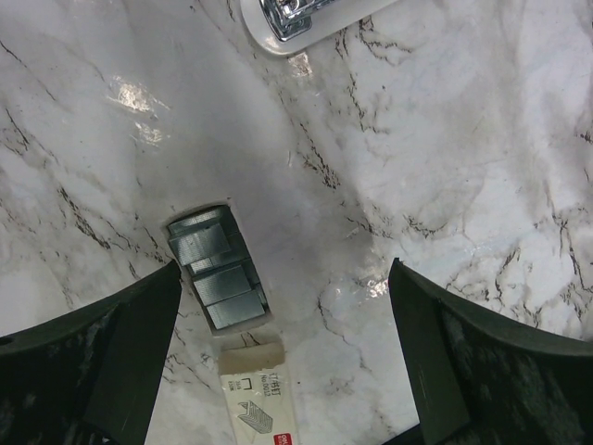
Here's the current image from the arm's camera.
The picture puts the labelled box sleeve at <255, 398> at a depth of 17 cm.
Along the depth axis, the spot at <189, 356> lies beyond the spot at <175, 137> by 3 cm.
From the labelled box sleeve at <255, 398> to the spot at <175, 137> it is 12 cm.
Looking through the camera, the spot at <41, 153> is about 14 cm away.
